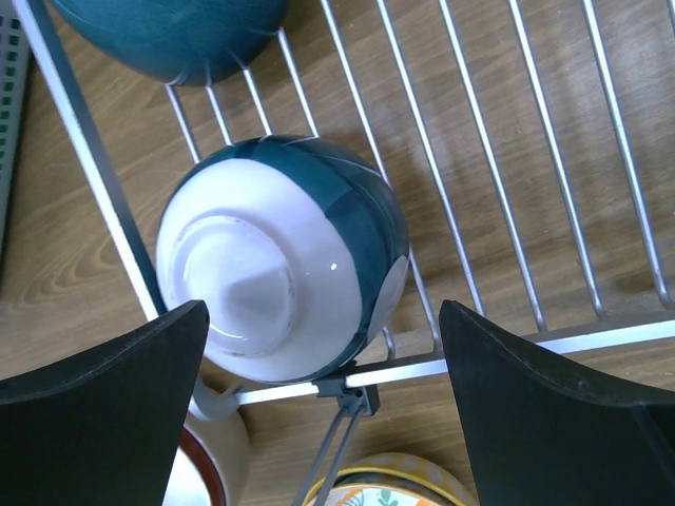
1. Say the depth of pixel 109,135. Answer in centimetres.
Roughly 29.3 centimetres from the viewpoint.
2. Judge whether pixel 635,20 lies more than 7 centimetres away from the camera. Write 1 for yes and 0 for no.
1
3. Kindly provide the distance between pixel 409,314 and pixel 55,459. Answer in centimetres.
They're about 20.1 centimetres apart.
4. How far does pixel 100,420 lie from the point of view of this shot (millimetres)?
Estimated at 84 millimetres.
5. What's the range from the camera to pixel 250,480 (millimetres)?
It's roughly 330 millimetres from the lens.
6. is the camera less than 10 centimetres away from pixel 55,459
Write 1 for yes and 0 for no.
1
